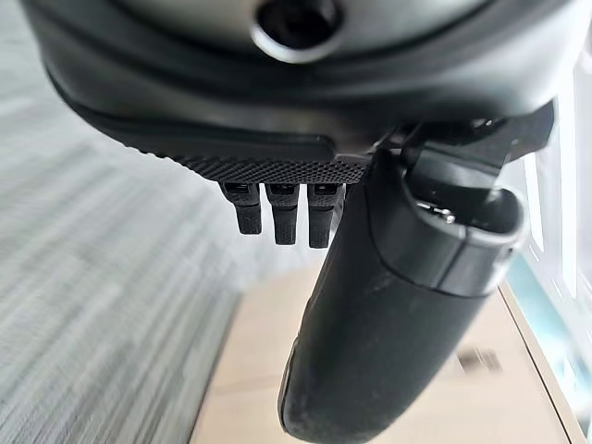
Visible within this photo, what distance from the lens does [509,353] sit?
17.64 inches

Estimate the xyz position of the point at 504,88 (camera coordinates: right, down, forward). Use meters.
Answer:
(0.033, -0.025, 0.048)

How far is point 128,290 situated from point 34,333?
8.11 inches

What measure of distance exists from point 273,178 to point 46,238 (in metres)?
0.774

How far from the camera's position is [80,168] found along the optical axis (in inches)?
29.11

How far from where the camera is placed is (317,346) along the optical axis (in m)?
0.064

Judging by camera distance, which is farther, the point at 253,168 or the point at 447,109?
the point at 253,168

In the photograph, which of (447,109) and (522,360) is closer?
(447,109)

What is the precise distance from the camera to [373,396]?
64 mm

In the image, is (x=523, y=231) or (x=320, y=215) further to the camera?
(x=320, y=215)

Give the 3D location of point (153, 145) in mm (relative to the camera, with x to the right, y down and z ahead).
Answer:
(-33, -19, 60)

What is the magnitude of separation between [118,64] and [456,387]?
1.858 feet

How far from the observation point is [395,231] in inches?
2.11

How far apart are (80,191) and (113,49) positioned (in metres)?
0.873

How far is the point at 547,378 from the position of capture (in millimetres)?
404

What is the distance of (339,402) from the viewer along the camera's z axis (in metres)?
0.067

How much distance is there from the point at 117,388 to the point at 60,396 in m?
0.112

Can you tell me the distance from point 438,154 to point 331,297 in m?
0.036

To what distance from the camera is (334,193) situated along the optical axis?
130 mm

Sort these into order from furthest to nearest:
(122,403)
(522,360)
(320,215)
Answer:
1. (122,403)
2. (522,360)
3. (320,215)

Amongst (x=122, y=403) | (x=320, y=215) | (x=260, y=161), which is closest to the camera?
(x=260, y=161)

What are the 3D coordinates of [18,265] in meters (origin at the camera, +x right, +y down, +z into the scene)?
(-0.589, 0.066, 0.563)

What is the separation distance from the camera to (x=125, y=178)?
0.843 m
